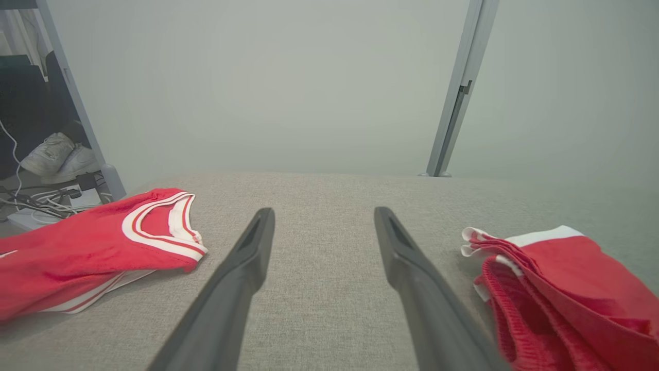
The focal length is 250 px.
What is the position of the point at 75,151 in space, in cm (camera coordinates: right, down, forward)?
(-117.1, -20.3, 111.3)

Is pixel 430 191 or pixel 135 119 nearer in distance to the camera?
pixel 430 191

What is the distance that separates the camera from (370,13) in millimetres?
566

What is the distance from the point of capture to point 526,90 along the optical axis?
65.8 cm

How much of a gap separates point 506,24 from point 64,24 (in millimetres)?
1048

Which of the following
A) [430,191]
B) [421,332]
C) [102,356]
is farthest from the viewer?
[430,191]

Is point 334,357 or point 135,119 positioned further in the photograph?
point 135,119

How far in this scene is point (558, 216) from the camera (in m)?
0.352

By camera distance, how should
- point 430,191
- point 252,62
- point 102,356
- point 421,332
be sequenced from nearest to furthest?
point 421,332 < point 102,356 < point 430,191 < point 252,62

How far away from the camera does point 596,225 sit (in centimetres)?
33.4

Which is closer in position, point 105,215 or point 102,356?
point 102,356

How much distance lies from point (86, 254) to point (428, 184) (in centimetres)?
44.3

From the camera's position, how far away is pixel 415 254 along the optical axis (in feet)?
0.256

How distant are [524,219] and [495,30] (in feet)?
1.685

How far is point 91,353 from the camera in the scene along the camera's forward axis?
0.181 m

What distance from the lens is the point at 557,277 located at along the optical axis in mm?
195

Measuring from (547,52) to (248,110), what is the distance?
2.540 ft

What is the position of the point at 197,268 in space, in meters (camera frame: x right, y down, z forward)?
(-0.131, 0.072, 0.249)

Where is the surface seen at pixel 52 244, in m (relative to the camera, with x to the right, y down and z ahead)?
(-0.272, 0.048, 0.234)

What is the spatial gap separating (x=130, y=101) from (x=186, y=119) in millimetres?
147

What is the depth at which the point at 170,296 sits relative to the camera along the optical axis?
0.732 feet

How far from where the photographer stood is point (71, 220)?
0.273m

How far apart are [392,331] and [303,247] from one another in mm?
122
